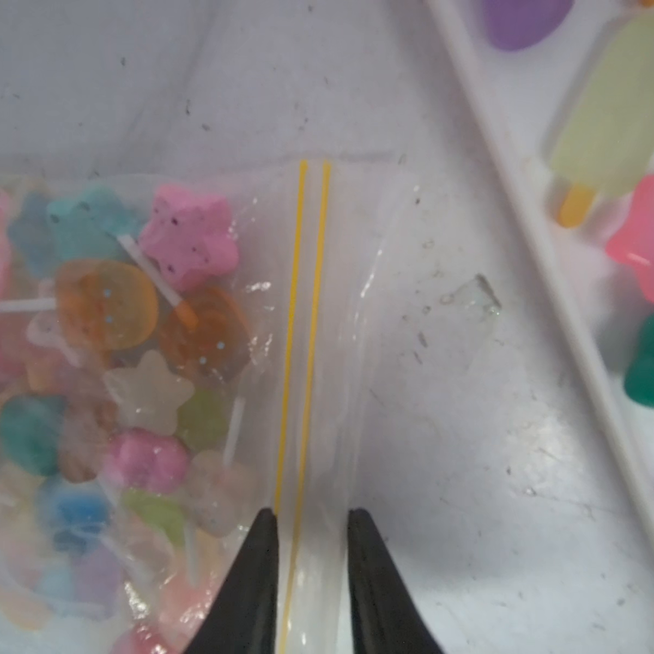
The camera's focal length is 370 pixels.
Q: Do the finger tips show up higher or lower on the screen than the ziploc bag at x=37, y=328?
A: lower
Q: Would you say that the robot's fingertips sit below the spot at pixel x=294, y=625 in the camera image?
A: no
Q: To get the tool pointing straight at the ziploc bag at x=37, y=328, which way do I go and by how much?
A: left 0.069 m, up 0.046 m
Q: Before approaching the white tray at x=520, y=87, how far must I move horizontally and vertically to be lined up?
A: right 0.040 m, up 0.094 m
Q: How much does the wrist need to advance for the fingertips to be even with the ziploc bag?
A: 0.018 m
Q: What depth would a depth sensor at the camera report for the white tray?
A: 0.072 m
